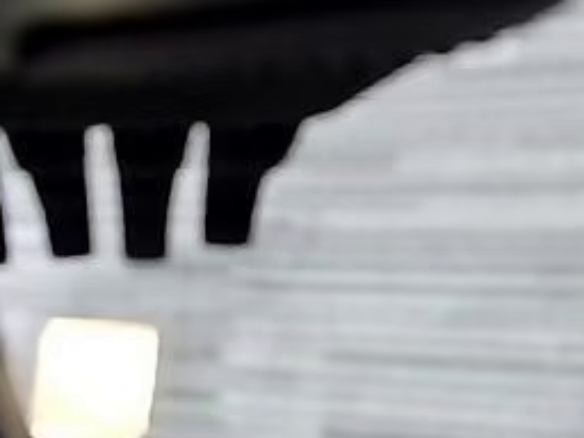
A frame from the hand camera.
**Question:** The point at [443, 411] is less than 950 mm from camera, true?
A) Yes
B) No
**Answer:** A) Yes

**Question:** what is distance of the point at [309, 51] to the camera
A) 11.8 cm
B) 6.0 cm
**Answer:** B) 6.0 cm

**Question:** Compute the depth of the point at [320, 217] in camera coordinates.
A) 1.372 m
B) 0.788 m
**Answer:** B) 0.788 m

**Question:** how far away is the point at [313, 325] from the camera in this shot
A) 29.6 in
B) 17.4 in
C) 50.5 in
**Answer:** A) 29.6 in

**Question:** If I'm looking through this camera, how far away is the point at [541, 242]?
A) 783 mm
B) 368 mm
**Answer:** A) 783 mm

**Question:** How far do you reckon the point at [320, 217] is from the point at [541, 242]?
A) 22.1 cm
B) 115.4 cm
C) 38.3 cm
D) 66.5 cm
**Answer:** A) 22.1 cm

